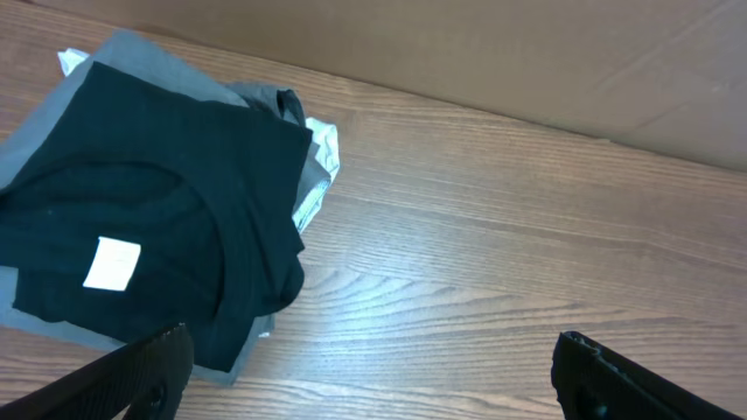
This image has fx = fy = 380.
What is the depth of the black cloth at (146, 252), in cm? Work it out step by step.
True size ≈ 19.7 cm
Edge pixels: (120, 340), (192, 100)
Size in the image = sqrt((192 - 120)^2 + (340 - 100)^2) = 251 px
Distance = focal length * true size / size in the image = 380 * 19.7 / 251 = 29.8 cm
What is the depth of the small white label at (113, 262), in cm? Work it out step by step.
True size ≈ 3.5 cm
Edge pixels: (104, 288), (121, 241)
Size in the image = sqrt((121 - 104)^2 + (288 - 241)^2) = 50 px
Distance = focal length * true size / size in the image = 380 * 3.5 / 50 = 26.6 cm
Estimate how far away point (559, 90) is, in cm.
48.7
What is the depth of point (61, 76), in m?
0.419
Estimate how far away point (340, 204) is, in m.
0.461
